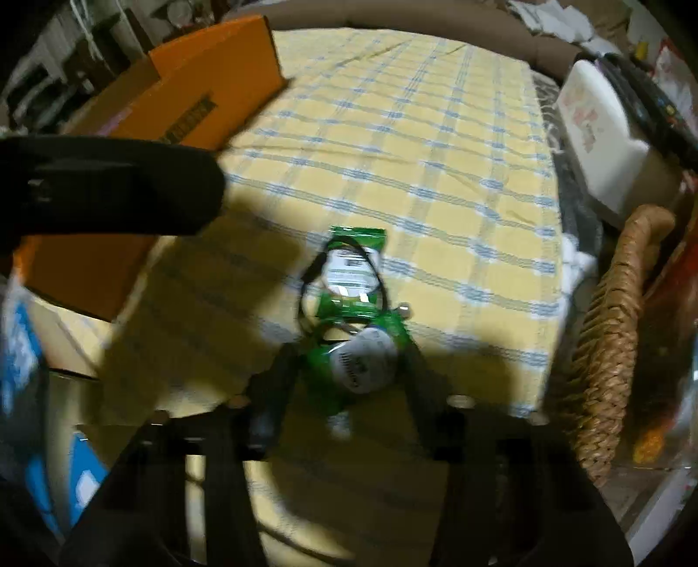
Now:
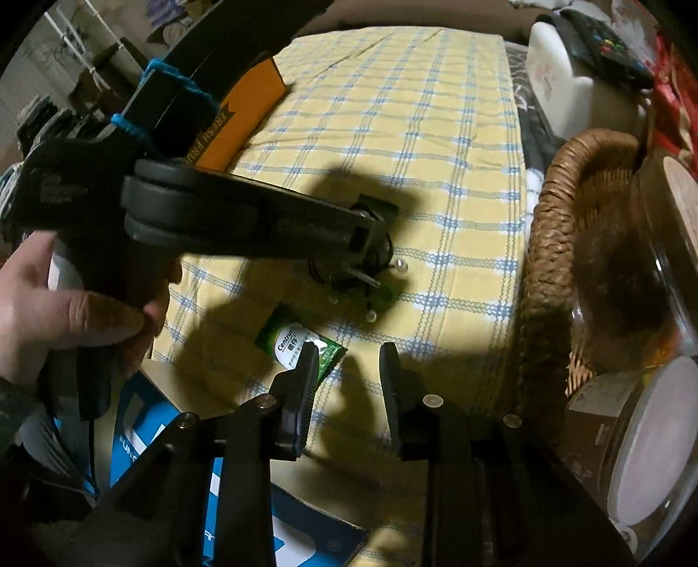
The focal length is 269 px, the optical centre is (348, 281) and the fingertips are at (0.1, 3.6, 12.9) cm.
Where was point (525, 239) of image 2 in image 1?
[558, 328]
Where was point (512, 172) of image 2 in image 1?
[547, 236]
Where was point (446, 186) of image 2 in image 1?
[472, 245]
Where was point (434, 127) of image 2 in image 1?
[458, 160]
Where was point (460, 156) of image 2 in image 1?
[489, 205]
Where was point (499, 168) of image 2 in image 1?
[532, 227]
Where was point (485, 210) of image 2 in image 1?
[515, 282]
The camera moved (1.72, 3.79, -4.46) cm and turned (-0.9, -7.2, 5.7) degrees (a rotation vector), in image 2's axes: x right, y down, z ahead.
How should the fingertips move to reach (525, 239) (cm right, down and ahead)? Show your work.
Match in image 1: (558, 328)
Lens distortion: too large to triangulate
Depth ≈ 14.4 cm
Right of the camera ≈ 11.3 cm
Down from the camera ≈ -2.7 cm
Offset = (right, down, depth) − fingertips = (11.3, -2.7, 14.4) − (0.1, 3.6, 12.9) = (11.2, -6.3, 1.5) cm
Is that point where the fingertips would close? no
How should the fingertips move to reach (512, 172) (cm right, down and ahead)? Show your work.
Match in image 1: (547, 236)
Lens distortion: too large to triangulate
Depth ≈ 16.8 cm
Right of the camera ≈ 12.7 cm
Down from the camera ≈ -8.4 cm
Offset = (right, down, depth) − fingertips = (12.7, -8.4, 16.8) − (0.1, 3.6, 12.9) = (12.6, -12.0, 3.9) cm
Is that point where the fingertips would close? no
